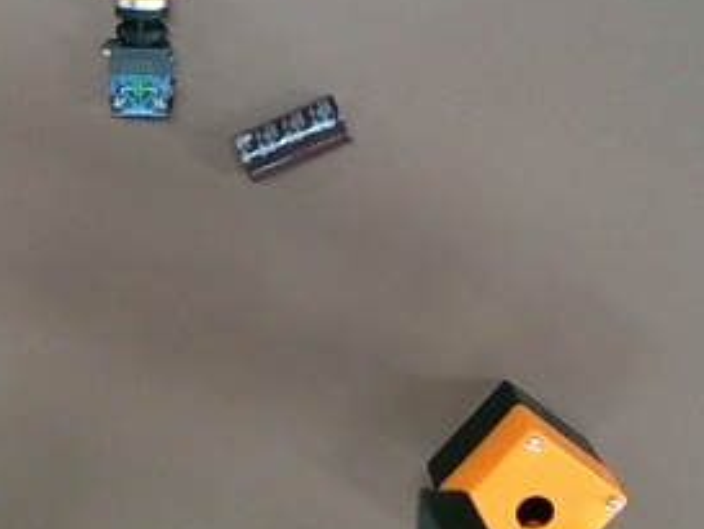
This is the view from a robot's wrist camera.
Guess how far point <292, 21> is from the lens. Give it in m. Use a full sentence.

The camera is separated from point <292, 21> by 0.556 m.

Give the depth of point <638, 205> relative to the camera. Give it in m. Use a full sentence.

Looking through the camera, point <638, 205> is about 0.612 m away.

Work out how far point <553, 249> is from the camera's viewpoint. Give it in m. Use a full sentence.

The z-distance from the camera to point <553, 249> is 0.616 m.

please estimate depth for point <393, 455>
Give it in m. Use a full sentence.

In this image, the depth of point <393, 455> is roughly 0.652 m.

